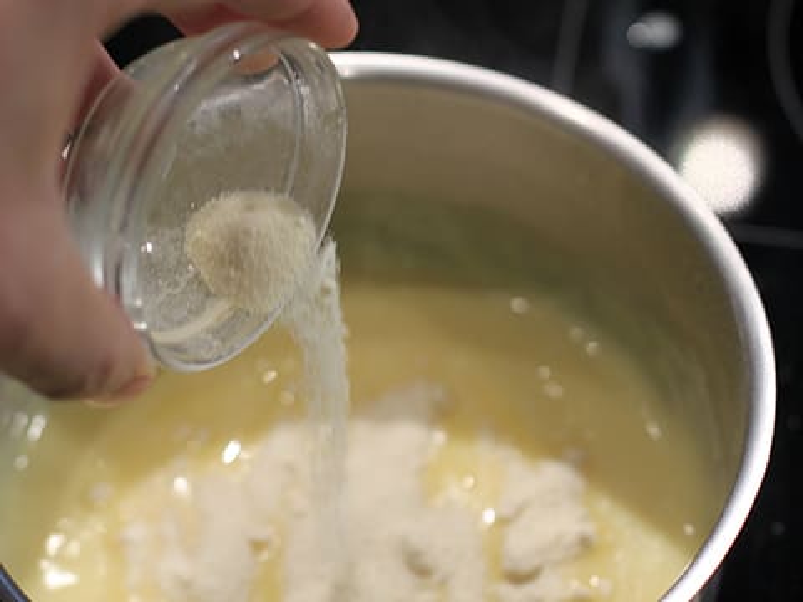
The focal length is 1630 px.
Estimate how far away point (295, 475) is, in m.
0.37
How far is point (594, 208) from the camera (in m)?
0.37
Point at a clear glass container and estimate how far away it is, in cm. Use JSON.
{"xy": [193, 164], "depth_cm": 30.8}
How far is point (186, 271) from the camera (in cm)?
30.2
